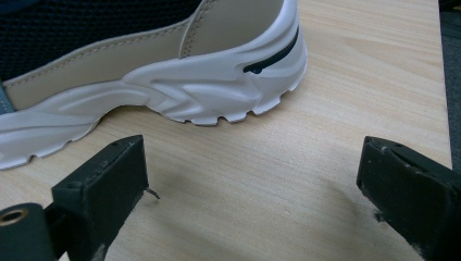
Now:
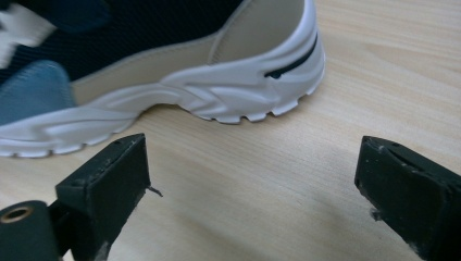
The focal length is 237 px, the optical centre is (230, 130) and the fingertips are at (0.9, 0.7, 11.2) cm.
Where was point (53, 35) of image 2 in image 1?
out of view
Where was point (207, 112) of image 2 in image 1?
[180, 113]
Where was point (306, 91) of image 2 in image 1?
[288, 88]
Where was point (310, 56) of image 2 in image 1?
[292, 48]
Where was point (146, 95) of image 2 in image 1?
[106, 95]
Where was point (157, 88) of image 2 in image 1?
[119, 87]
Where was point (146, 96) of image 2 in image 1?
[106, 96]
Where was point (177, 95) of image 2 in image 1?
[144, 94]
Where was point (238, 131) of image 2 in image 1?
[216, 133]
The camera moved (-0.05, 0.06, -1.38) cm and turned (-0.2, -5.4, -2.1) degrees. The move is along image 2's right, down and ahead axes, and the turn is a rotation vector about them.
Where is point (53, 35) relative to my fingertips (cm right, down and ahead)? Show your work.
Same point in image 1: out of view, so can't triangulate
Estimated depth ≈ 8.5 cm
Right of the camera = (x - centre x) · depth / focal length = (53 - 230) · 8.5 / 237 = -6.3 cm
Down from the camera = (y - centre y) · depth / focal length = (35 - 130) · 8.5 / 237 = -3.4 cm
From the fingertips = (right, down, depth) - fingertips = (-6.3, -3.4, 8.5) - (0.9, 0.7, 11.2) = (-7.2, -4.1, -2.7) cm
Would closing now pinch that exact spot? no
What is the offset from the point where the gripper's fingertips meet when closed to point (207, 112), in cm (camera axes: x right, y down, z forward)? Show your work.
Same point in image 1: (180, 113)
Lens distortion: small
Without the rotation = (180, 113) rotated by (0.2, 5.4, 2.1) degrees = (204, 111)
Disparity in x = 204 - 207 = -3 px, too small to triangulate
Estimated depth ≈ 13.1 cm
Right of the camera = (x - centre x) · depth / focal length = (207 - 230) · 13.1 / 237 = -1.3 cm
Down from the camera = (y - centre y) · depth / focal length = (112 - 130) · 13.1 / 237 = -1.0 cm
From the fingertips = (right, down, depth) - fingertips = (-1.3, -1.0, 13.1) - (0.9, 0.7, 11.2) = (-2.2, -1.7, 1.9) cm
Would closing now pinch that exact spot? no
